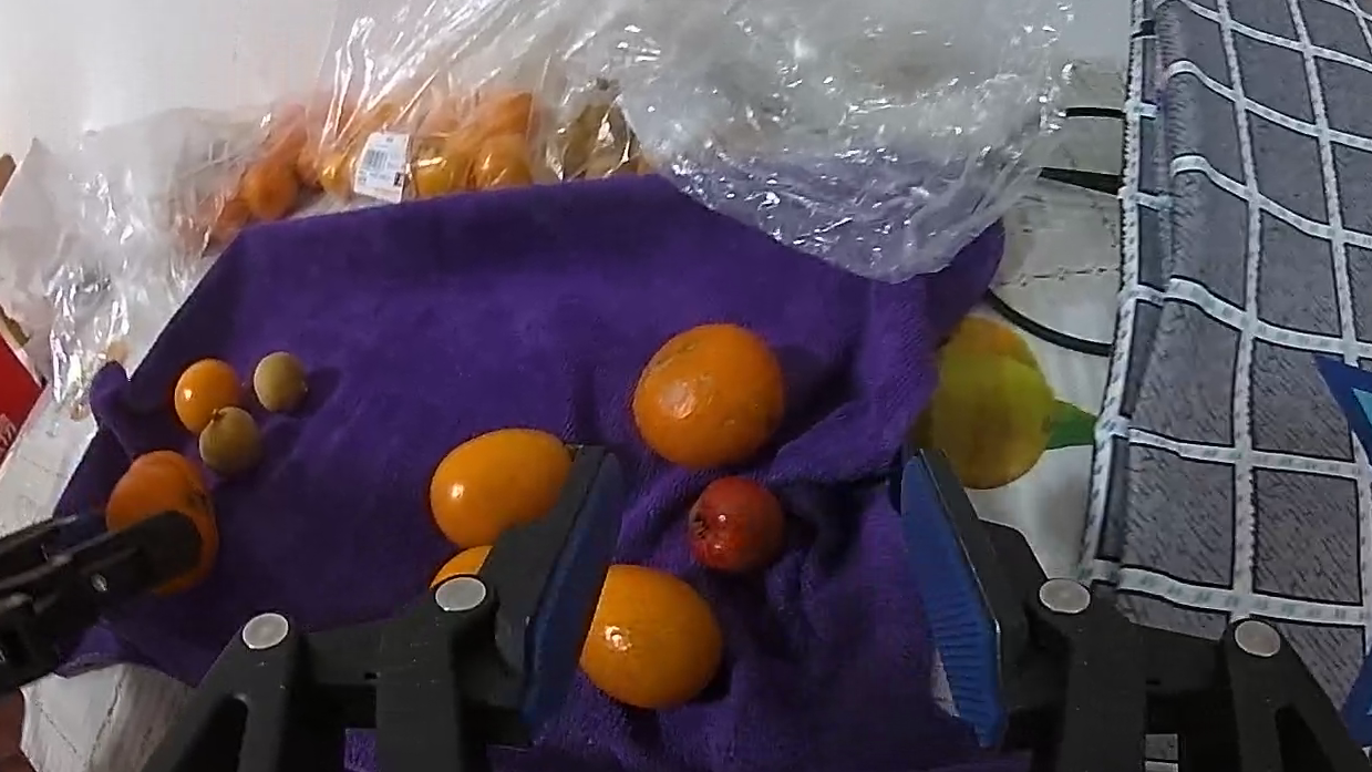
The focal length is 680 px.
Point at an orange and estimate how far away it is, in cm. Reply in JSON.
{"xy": [708, 403], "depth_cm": 17.1}
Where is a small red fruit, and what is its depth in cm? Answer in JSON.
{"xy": [733, 523], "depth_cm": 15.4}
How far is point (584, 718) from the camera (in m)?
0.13
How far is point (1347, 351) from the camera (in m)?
0.15
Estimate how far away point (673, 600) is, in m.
0.14
